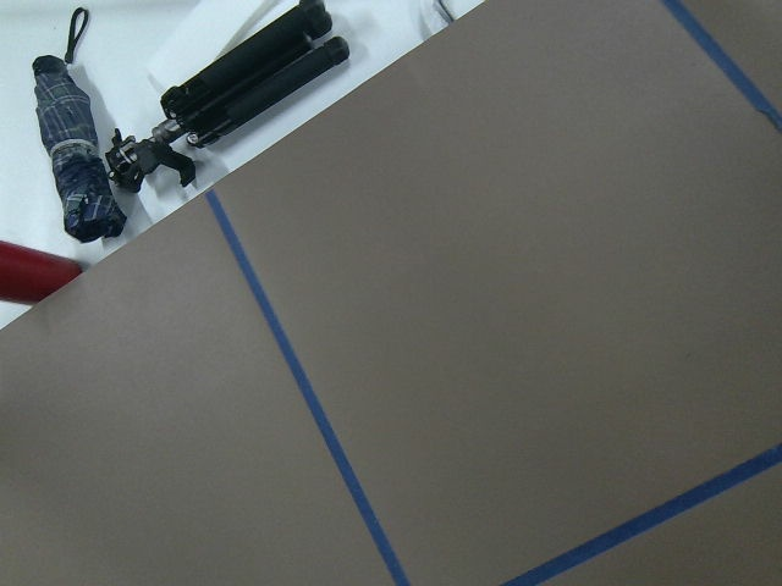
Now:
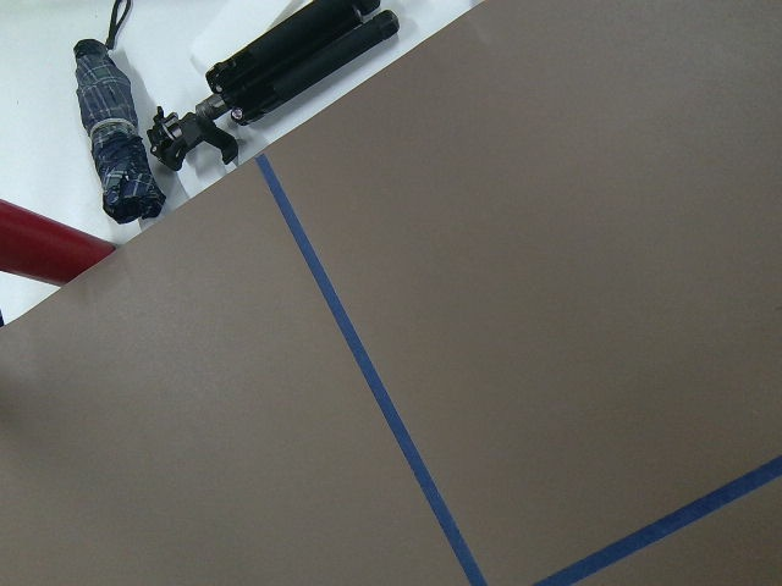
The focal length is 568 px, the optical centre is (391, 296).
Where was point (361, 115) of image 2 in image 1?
[306, 153]
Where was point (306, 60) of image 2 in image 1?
[259, 85]
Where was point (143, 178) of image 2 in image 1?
[103, 201]
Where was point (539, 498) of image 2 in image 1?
[464, 526]
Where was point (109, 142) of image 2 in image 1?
[68, 164]
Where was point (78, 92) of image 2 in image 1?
[37, 111]
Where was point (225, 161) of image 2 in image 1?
[183, 184]
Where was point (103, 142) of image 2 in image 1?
[62, 164]
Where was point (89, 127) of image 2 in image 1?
[49, 148]
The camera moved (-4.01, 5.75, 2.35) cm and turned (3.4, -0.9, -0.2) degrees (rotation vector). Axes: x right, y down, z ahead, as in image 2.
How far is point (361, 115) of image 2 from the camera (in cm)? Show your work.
Match in image 1: (306, 153)
Lens distortion: small
Without the rotation = (306, 153) rotated by (-3.4, 0.9, 0.2) degrees = (317, 188)
Disparity in y = 188 - 115 = 73 px
Pixels from centre = 188 - 296 = -108 px
Depth = (focal length * move down - pixels from centre * move ahead) / disparity = (568 * 5.75 - (-108) * 2.35) / 73 = (3266 - (-253.8)) / 73 = 3519.8 / 73 = 48.2 cm
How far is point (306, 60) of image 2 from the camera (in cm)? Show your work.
Match in image 1: (259, 85)
Lens distortion: small
Without the rotation = (259, 85) rotated by (-3.4, 0.9, 0.2) degrees = (272, 123)
Disparity in y = 123 - 60 = 63 px
Pixels from centre = 123 - 296 = -173 px
Depth = (focal length * move down - pixels from centre * move ahead) / disparity = (568 * 5.75 - (-173) * 2.35) / 63 = (3266 - (-406.55)) / 63 = 3672.55 / 63 = 58.3 cm
